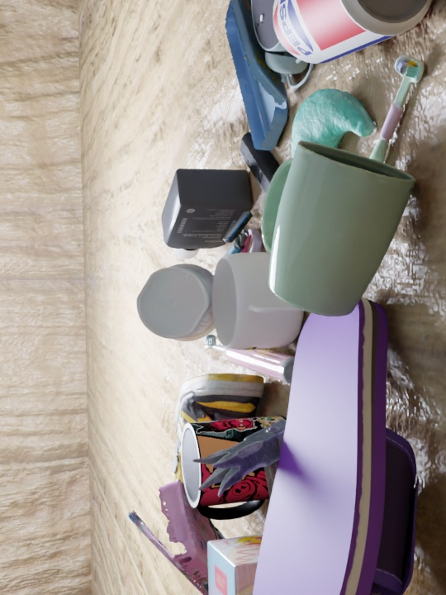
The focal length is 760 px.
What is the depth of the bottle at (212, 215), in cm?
91.4
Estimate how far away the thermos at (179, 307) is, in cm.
85.4
